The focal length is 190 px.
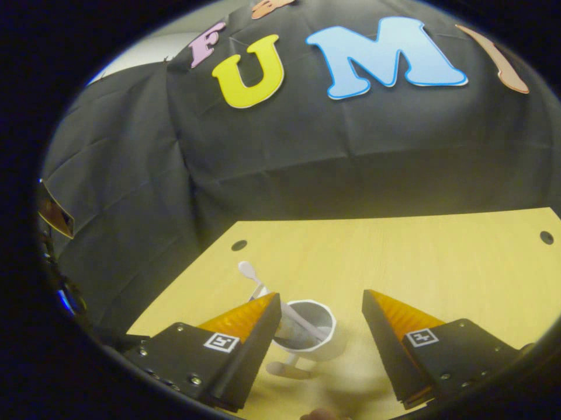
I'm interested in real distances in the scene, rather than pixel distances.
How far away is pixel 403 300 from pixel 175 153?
3.583 ft

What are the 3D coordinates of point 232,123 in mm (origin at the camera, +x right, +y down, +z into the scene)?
(-193, -362, 619)

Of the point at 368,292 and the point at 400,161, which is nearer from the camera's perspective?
the point at 368,292

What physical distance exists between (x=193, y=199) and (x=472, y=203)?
116.3 centimetres

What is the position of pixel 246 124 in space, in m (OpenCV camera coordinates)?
(-0.134, -0.338, 0.593)

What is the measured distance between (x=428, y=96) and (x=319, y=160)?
0.37 metres

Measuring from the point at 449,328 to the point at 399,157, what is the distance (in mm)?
447

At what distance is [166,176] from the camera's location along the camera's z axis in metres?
0.81

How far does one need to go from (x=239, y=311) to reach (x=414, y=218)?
47.8 centimetres

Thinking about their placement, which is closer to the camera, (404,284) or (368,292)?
(368,292)

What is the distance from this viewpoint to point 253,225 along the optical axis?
67.3 centimetres

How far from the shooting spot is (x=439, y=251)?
0.862 ft

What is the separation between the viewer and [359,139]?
422 mm

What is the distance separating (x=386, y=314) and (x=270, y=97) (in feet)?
2.13

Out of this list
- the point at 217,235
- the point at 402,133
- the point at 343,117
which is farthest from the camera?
the point at 217,235

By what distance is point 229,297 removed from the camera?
1.157 ft

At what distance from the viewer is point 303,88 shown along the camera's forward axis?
437mm

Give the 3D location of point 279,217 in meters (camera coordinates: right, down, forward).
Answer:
(-0.006, 0.033, 0.707)

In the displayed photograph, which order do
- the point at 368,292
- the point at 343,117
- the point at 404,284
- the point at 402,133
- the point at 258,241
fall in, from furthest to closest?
the point at 258,241 → the point at 343,117 → the point at 402,133 → the point at 404,284 → the point at 368,292

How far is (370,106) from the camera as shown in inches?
14.13

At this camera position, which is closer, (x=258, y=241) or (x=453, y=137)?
(x=453, y=137)

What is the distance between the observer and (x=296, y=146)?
1.761 ft

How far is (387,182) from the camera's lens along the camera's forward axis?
42.7 cm
